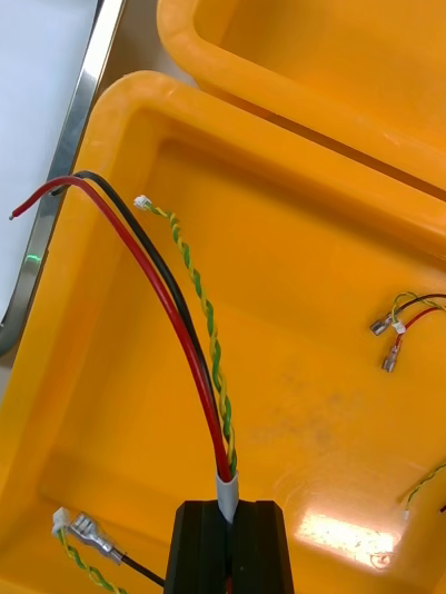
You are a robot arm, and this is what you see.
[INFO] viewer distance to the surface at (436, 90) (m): 0.24
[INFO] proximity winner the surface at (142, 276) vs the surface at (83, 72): surface at (83, 72)
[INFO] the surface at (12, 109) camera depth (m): 0.25
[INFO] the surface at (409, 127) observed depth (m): 0.25
